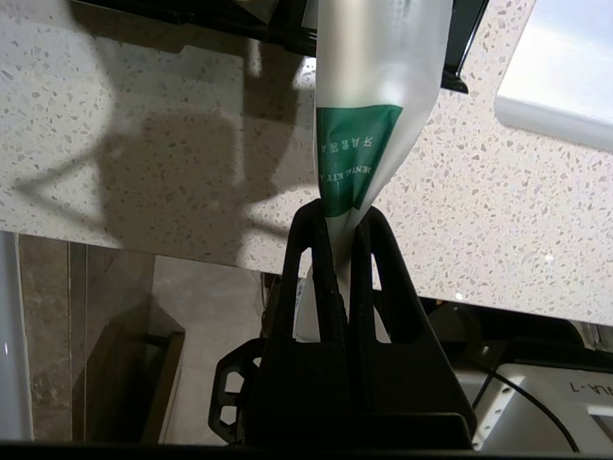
Query: Is point column 498, row 187 more remote from the camera than point column 364, row 87? True or false?
Result: true
Query: i need the depth for point column 377, row 132
(in cm) A rough figure will do.
Result: I'd estimate 12 centimeters.
Query: If I'm looking through this camera, how far away is point column 487, row 84? (in cm) A rough figure will do.
Result: It's about 24 centimeters away.
Query: Tell me if point column 263, row 184 is farther away than point column 536, row 319. True or false?
Result: false
Query: Where along the depth axis is point column 539, row 320, counting from the camera? (in cm) A rough figure will do.
Result: Maybe 58 centimeters.
Query: What distance separates point column 263, row 184 from point column 536, row 319? (in cm) A rough figure will do.
Result: My estimate is 50 centimeters.
